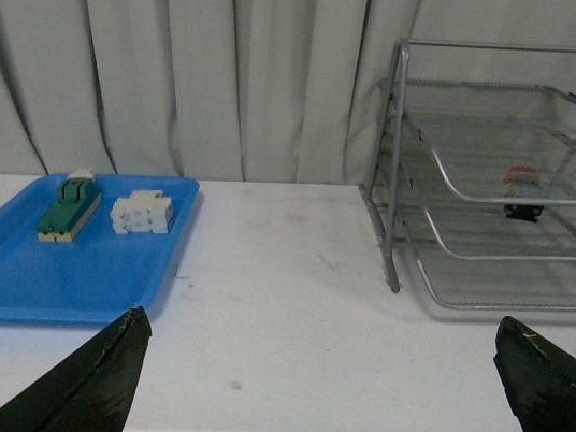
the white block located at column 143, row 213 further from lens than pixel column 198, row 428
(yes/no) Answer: yes
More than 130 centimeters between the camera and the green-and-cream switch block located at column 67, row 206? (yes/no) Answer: no
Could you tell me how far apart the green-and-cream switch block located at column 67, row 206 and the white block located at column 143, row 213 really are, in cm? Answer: The green-and-cream switch block located at column 67, row 206 and the white block located at column 143, row 213 sit about 12.0 centimeters from each other.
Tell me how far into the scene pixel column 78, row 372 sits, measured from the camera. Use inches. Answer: Relative to the camera, pixel column 78, row 372 sits at a depth of 2.9 inches.
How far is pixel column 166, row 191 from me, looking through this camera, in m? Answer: Pixel column 166, row 191 lies at roughly 0.669 meters from the camera.
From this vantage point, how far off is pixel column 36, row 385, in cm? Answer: The depth of pixel column 36, row 385 is 7.1 centimeters.
